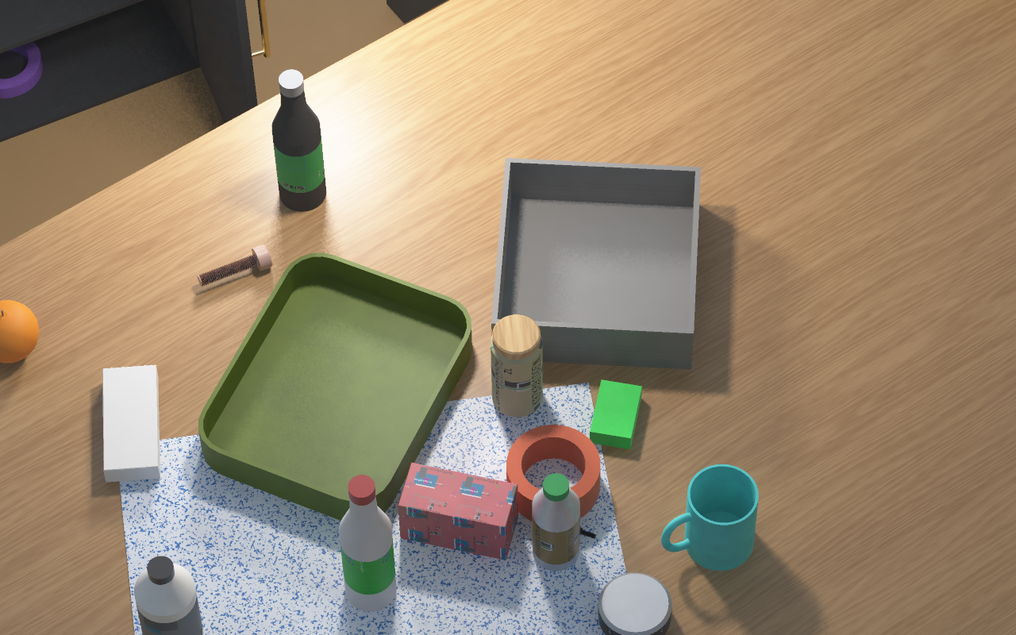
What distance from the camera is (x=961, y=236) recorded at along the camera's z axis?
13.430 ft

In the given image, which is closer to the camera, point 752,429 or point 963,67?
point 752,429

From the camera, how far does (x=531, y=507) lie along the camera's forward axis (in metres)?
3.840

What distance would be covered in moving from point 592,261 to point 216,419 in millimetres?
515

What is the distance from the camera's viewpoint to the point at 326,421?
394.3 cm

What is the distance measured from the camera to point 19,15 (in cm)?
494.6

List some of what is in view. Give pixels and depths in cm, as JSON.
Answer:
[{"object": "bottle", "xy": [298, 147], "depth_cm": 401.6}]

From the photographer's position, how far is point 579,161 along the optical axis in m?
4.069

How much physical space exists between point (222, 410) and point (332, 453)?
0.149 m

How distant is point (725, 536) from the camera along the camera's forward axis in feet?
12.340

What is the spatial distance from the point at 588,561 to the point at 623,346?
0.283 m

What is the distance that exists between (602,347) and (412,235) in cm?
30.9

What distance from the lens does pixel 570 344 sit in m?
3.959

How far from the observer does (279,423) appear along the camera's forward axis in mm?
3943

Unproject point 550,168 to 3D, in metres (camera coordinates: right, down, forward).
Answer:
(0.053, -0.186, 4.074)

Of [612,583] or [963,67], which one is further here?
[963,67]

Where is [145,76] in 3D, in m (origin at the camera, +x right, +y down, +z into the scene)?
(-0.570, -0.379, 5.136)
